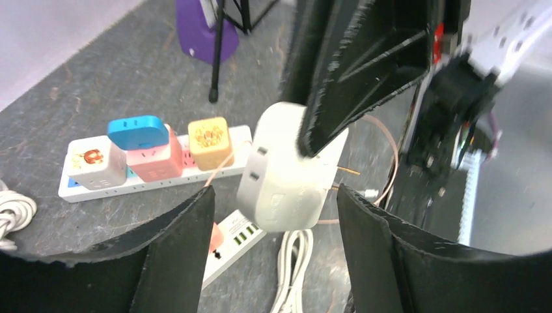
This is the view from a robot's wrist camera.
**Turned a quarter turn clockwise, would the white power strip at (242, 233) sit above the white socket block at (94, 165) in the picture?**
No

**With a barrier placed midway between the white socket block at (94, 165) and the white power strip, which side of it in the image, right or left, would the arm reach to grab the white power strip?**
Right

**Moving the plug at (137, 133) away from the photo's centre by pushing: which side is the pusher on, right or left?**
Right

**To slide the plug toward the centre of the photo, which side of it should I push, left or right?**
Left

